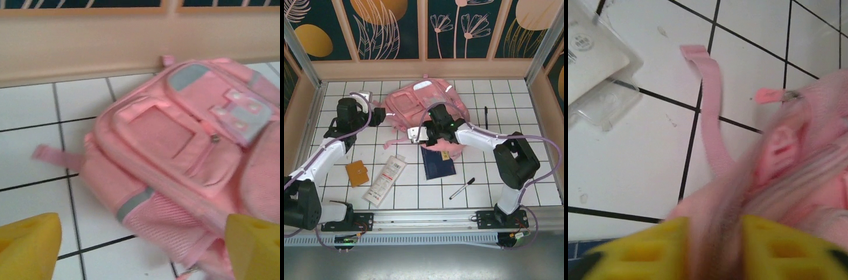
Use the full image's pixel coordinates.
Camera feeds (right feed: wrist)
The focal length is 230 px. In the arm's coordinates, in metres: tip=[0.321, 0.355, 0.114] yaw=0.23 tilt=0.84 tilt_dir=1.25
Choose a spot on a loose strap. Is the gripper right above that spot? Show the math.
Loose strap: at (712, 134)
Going straight down, the gripper lands at: (649, 213)
Error right in the image: about 0.055 m
Error up in the image: about 0.067 m
Image right, in the arm's axes = (cos(yaw), sin(yaw)) = (cos(0.23), sin(0.23)) = (0.974, 0.228)
Image up, in the arm's axes = (-sin(yaw), cos(yaw)) = (-0.228, 0.974)
Move = error right * image right + error up * image up = 0.055 * (0.974, 0.228) + 0.067 * (-0.228, 0.974) = (0.038, 0.078) m
Goal = tip + move = (0.321, 0.355) + (0.038, 0.078) = (0.359, 0.433) m
Length of the move = sqrt(0.038^2 + 0.078^2) = 0.087 m
Lined up (within 0.02 m)? 0.087 >= 0.02, so no
